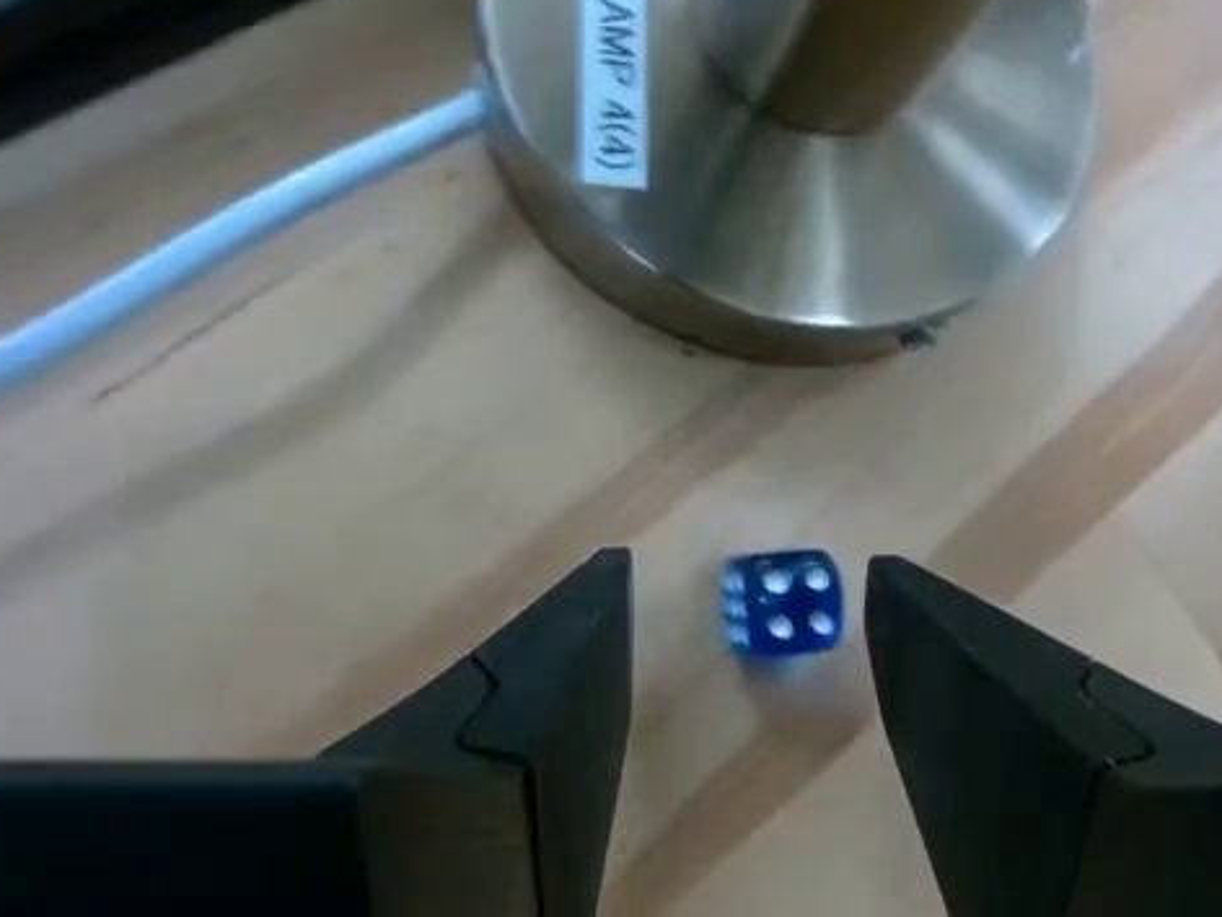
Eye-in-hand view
estimated width of the blue die at [783, 610]: 1.7 cm
the stand at [785, 141] camera depth: 11.8 cm
distance from camera to the blue die at [783, 610]: 11.3 cm
